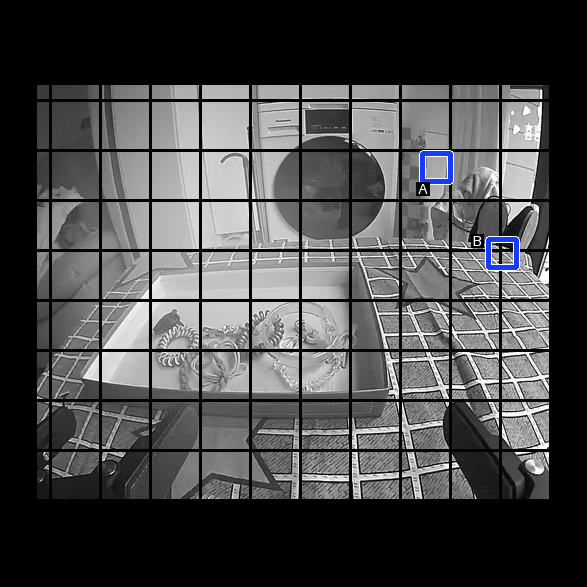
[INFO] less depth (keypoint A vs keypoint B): Keypoint B.
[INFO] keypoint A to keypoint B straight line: 103.0 centimetres.
